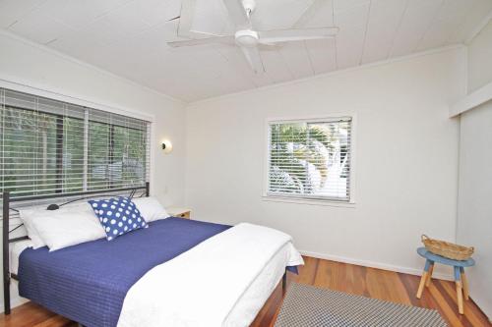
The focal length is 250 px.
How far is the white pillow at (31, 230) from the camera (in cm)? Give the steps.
Opposite edges: (31, 207), (36, 248)
True span ≈ 35.5 cm
Apparent span = √((36 − 31)² + (248 − 207)²) = 41 px
Distance = focal length × true span / apparent span = 250 × 35.5 / 41 = 216.5 cm
